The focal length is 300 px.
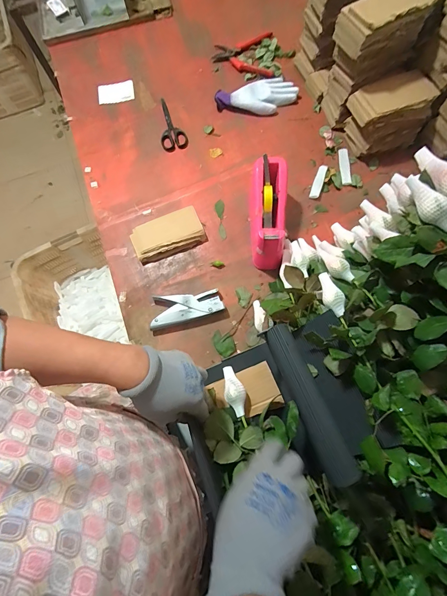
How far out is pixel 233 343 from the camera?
605mm

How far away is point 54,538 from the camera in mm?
177

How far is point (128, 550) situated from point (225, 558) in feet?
0.360

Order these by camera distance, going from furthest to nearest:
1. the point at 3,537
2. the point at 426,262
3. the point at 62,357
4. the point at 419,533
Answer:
the point at 419,533
the point at 426,262
the point at 62,357
the point at 3,537

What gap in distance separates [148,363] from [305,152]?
63.4 centimetres

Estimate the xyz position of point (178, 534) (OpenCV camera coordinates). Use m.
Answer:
(-0.045, 0.235, 0.302)

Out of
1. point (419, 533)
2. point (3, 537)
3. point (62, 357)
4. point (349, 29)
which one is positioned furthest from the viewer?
point (349, 29)

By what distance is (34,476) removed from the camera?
0.638 ft

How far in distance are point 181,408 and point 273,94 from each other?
0.773 m

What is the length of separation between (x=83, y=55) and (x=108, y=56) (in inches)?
2.66

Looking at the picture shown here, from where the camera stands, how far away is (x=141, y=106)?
0.805 meters

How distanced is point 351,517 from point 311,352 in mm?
244

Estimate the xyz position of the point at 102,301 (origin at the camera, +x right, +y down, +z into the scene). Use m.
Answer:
(-0.543, 0.016, 1.363)

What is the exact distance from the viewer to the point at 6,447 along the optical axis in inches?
7.73

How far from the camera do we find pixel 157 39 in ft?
2.746

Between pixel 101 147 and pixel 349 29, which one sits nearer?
pixel 349 29

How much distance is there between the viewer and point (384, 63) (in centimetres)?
62.8

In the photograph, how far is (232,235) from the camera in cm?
67.8

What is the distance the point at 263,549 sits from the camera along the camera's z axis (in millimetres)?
274

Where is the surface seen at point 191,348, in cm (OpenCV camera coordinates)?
(-6.5, 10.0, 60.4)

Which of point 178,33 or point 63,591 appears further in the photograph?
point 178,33

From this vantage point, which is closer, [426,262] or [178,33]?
[426,262]

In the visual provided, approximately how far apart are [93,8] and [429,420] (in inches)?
51.77
